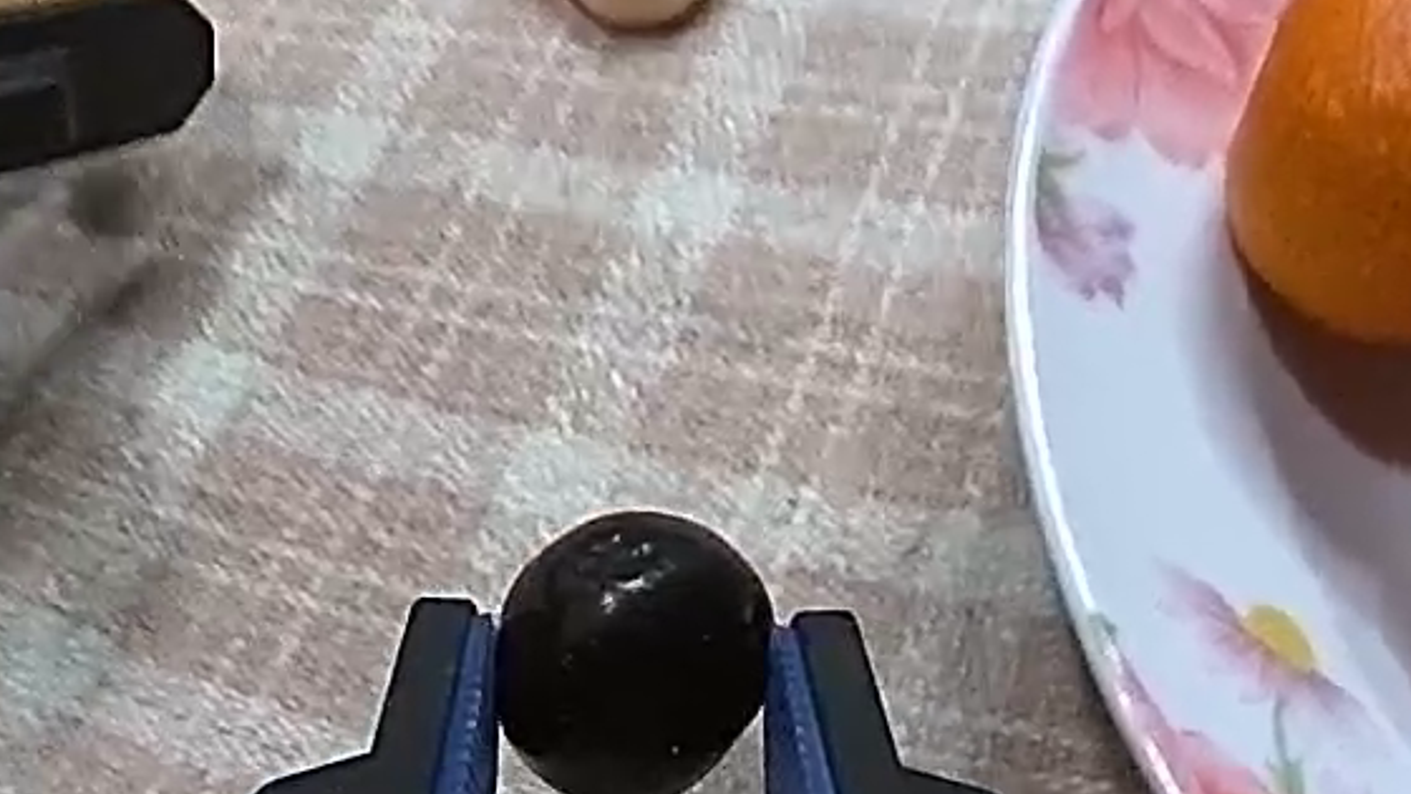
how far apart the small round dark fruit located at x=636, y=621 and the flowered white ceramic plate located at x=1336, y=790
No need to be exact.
6 centimeters or so.
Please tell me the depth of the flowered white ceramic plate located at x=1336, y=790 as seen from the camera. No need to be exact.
Looks like 11 centimeters.
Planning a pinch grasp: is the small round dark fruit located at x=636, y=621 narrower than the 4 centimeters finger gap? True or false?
true
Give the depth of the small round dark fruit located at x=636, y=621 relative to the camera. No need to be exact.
12 centimeters, roughly.
